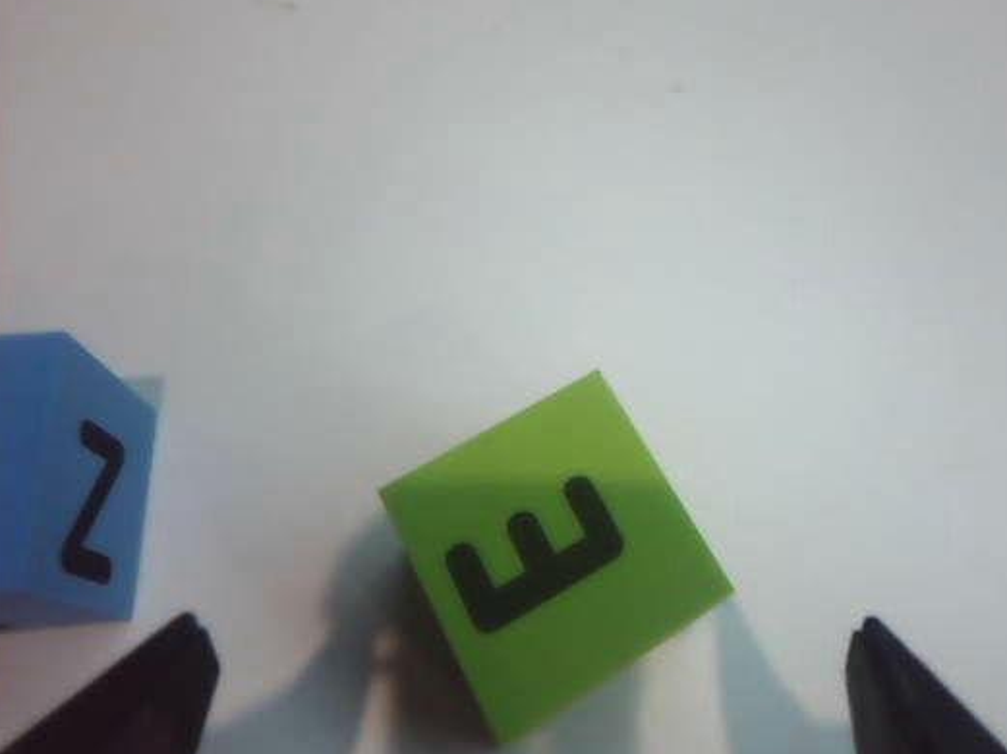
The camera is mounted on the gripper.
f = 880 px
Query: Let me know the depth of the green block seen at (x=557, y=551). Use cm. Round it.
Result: 17 cm.
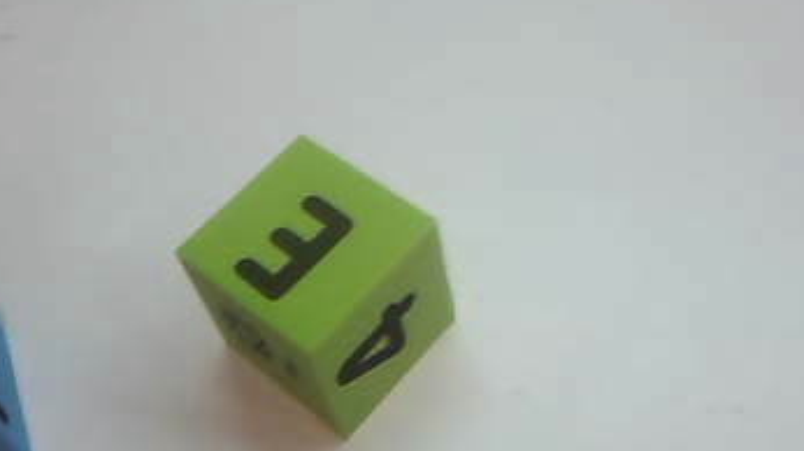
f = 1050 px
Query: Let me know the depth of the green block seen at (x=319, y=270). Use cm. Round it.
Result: 27 cm.
